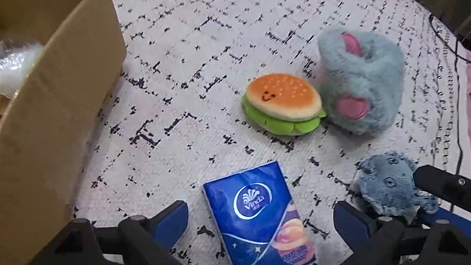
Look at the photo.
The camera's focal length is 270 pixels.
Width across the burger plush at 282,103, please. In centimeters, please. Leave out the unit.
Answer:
5.9
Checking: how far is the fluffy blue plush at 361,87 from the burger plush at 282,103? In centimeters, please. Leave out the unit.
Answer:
5.6
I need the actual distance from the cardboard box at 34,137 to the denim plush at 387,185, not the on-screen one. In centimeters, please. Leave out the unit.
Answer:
22.4
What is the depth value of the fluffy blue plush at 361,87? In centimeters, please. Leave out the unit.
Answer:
16.8
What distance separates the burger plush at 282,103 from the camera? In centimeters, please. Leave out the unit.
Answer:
17.7
